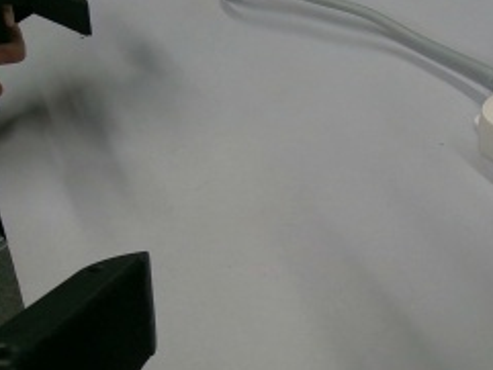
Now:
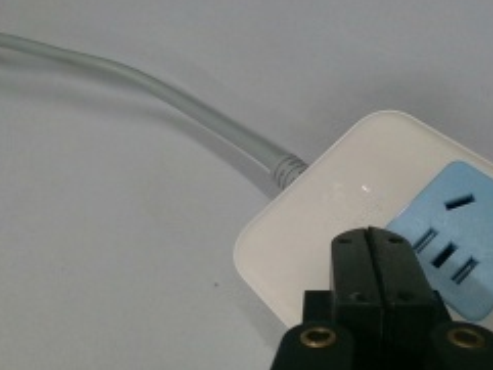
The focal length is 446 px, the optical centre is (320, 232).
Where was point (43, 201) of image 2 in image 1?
[302, 93]
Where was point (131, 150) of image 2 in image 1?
[366, 67]
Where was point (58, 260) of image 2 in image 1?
[322, 127]
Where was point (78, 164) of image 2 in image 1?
[325, 73]
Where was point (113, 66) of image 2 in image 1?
[355, 11]
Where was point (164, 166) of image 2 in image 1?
[394, 78]
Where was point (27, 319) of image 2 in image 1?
[306, 158]
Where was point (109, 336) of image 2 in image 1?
[370, 168]
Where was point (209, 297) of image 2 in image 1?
[438, 150]
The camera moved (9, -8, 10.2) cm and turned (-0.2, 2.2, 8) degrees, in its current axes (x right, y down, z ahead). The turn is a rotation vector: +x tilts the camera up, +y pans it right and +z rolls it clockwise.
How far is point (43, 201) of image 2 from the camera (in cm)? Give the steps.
In image 1: (302, 93)
Lens distortion: small
Without the rotation = (302, 93) rotated by (0.2, -2.2, -8) degrees = (265, 96)
Shift in x = 265 - 43 = 222 px
Pixels from centre = 265 - 320 = -55 px
Depth = (focal length * move right - pixels from centre * move ahead) / shift = (446 * 9 - (-55) * 10.2) / 222 = (4014 - (-561)) / 222 = 4575 / 222 = 20.6 cm
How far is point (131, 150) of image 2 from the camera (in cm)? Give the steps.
In image 1: (366, 67)
Lens distortion: small
Without the rotation = (366, 67) rotated by (0.2, -2.2, -8) degrees = (325, 62)
Shift in x = 325 - 131 = 194 px
Pixels from centre = 325 - 320 = 5 px
Depth = (focal length * move right - pixels from centre * move ahead) / shift = (446 * 9 - 5 * 10.2) / 194 = (4014 - 51) / 194 = 3963 / 194 = 20.4 cm
